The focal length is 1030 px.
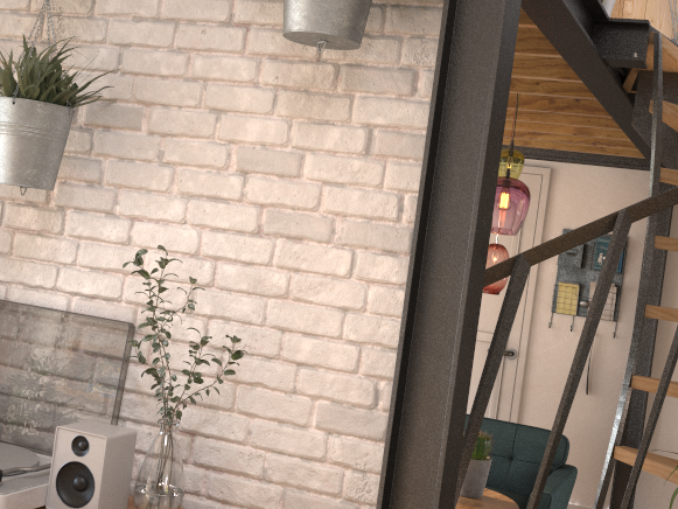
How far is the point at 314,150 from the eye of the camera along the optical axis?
2432 mm

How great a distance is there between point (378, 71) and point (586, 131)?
11.3 ft

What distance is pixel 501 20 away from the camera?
2.17 meters

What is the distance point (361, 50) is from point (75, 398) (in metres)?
1.12

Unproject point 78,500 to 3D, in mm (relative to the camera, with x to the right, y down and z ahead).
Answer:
(-576, 545, 2336)

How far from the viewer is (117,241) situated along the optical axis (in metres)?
2.63

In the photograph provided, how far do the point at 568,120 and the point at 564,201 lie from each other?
1.75 metres

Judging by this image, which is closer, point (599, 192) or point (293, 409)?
point (293, 409)

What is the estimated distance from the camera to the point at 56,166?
251 cm

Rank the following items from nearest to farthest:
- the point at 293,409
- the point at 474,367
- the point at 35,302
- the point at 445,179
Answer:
the point at 445,179 → the point at 293,409 → the point at 35,302 → the point at 474,367

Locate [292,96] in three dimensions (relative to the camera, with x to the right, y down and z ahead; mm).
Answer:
(-110, -375, 2457)

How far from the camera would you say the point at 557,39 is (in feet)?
10.4

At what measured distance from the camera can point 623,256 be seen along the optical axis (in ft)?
22.1

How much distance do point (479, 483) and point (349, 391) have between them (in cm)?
226

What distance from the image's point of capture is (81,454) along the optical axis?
2327mm

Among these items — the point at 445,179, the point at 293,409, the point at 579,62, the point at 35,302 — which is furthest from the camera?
the point at 579,62

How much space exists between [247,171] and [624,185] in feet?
15.6

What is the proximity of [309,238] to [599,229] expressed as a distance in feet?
2.20

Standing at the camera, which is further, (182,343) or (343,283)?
(182,343)

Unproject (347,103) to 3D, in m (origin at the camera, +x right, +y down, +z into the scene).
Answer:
(0.02, -0.35, 2.40)

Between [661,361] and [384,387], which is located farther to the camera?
[661,361]

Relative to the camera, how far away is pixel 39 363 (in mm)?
2677

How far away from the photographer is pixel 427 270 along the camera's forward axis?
2272 mm
